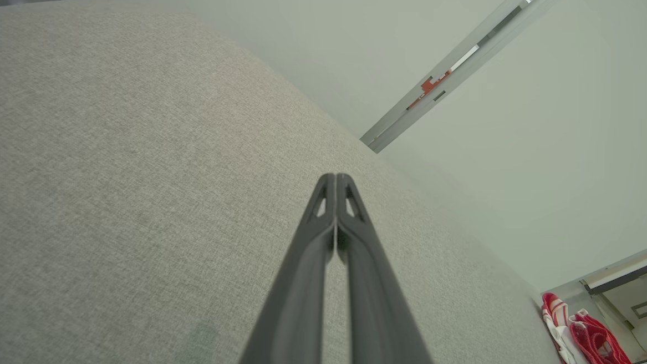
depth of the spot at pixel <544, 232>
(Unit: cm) ~90.8 cm
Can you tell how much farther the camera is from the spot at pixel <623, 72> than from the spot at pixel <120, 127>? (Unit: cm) ~38.9 cm
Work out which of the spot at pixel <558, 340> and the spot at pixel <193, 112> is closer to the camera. the spot at pixel <193, 112>
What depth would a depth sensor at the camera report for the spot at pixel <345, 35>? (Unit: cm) ~64.3 cm
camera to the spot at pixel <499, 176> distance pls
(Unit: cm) ~80.8 cm
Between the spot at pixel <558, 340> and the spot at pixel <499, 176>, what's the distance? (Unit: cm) ~45.8 cm
